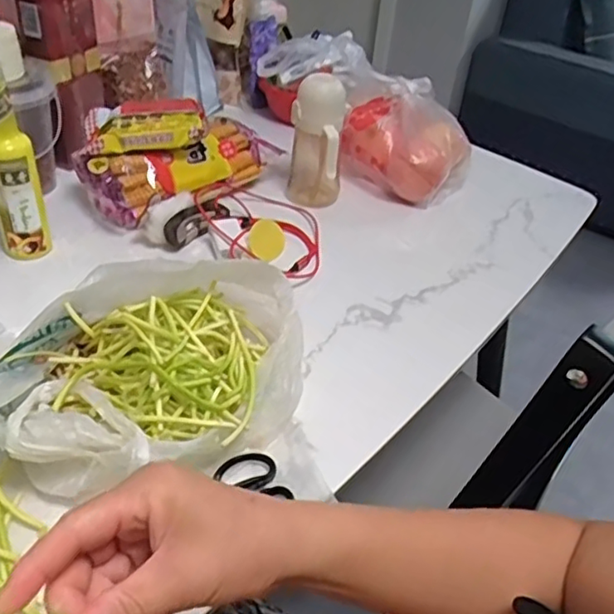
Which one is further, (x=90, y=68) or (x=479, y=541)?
(x=90, y=68)

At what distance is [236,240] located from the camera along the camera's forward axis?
29.10 inches

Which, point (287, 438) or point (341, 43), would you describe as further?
point (341, 43)

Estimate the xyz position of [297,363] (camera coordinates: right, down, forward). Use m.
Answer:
(-0.009, 0.052, 0.570)

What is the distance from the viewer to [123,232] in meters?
0.771

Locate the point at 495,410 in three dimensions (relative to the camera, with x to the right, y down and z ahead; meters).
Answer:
(0.298, 0.163, 0.969)

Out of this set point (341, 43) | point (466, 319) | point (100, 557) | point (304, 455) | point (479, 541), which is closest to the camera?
point (100, 557)

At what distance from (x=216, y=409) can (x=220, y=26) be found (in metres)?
0.808

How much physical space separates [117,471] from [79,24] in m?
0.677

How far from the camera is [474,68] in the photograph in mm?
2286

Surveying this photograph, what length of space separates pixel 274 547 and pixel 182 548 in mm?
43

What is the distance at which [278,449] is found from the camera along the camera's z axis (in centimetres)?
52.9

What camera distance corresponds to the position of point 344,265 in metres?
0.967

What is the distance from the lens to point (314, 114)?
0.792 m

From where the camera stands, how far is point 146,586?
266 mm

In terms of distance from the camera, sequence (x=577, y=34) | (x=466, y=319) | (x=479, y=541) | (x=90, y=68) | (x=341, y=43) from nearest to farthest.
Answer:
(x=479, y=541) → (x=466, y=319) → (x=90, y=68) → (x=341, y=43) → (x=577, y=34)

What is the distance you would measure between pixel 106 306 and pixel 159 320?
0.052m

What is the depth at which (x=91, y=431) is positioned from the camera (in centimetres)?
45.0

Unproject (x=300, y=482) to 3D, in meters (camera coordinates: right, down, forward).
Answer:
(-0.005, 0.144, 0.505)

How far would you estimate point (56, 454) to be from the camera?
442mm

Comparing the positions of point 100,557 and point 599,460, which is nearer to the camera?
point 100,557

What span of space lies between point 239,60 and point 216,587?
1008 millimetres

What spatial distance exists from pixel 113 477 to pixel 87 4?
674mm
